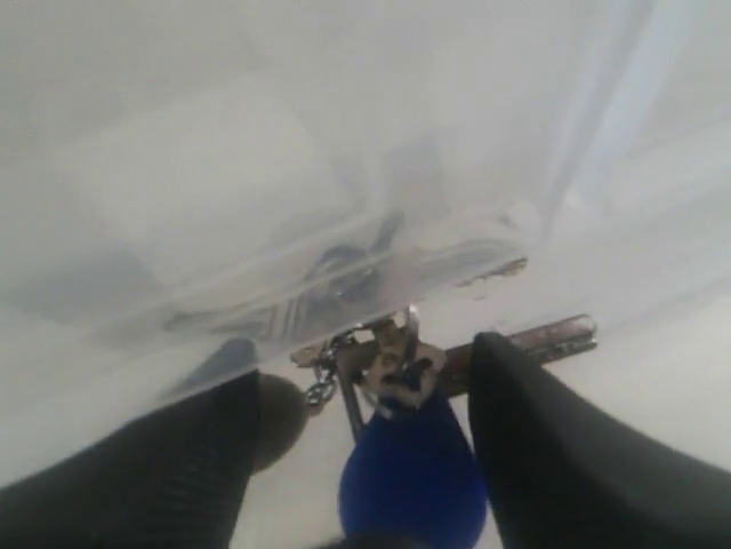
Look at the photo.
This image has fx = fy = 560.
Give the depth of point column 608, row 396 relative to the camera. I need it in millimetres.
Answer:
184
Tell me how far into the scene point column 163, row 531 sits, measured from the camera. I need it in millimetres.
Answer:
64
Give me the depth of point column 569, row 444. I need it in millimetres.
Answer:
73
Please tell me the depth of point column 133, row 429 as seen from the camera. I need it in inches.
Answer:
3.1
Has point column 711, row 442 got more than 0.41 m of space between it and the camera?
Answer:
No.
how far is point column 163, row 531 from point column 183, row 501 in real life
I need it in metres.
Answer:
0.007
